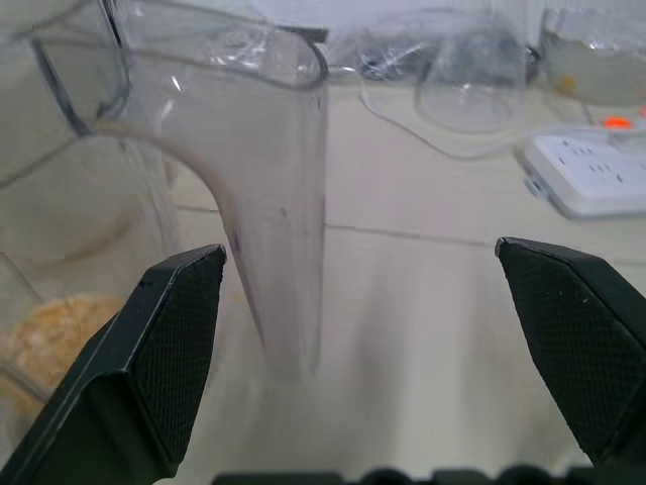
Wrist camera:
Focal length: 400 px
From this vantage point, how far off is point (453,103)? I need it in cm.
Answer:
Point (453,103) sits about 42.8 centimeters away.
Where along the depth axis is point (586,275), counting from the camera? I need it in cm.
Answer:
7.2 centimeters from the camera.
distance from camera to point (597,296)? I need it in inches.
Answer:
Around 2.6 inches.
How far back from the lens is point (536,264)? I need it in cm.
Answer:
Point (536,264) sits about 8.6 centimeters away.
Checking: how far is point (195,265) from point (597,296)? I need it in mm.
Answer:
That's roughly 74 millimeters.
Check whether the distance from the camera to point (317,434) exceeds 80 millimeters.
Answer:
Yes
